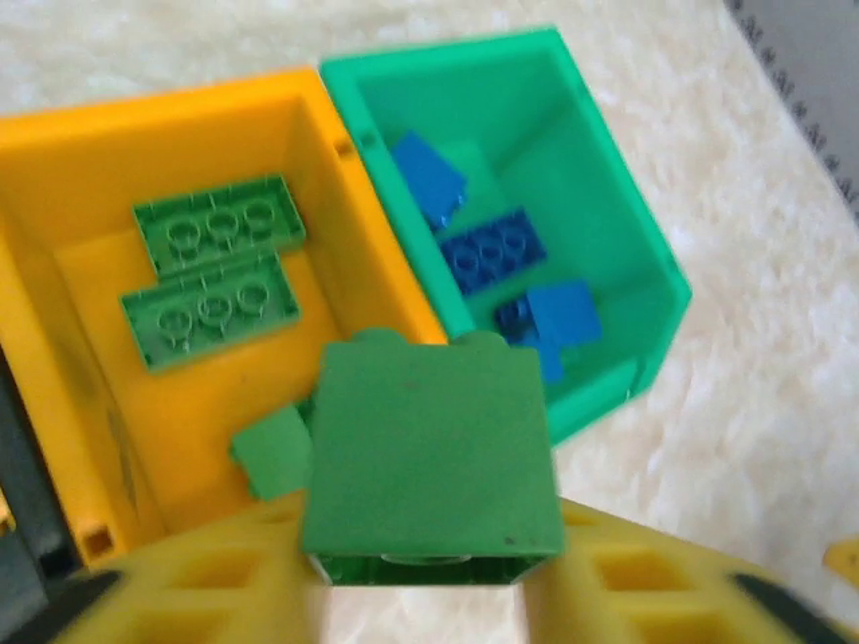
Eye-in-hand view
Input: More than 6.2cm wide: is that true of the green brick? Format: JSON
Output: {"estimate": false}
Input: Compute the norm of the vector from the yellow-orange bin seen at (x=161, y=121) to the green brick seen at (x=430, y=456). Answer in centimetres. Format: JSON
Output: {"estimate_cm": 15.5}
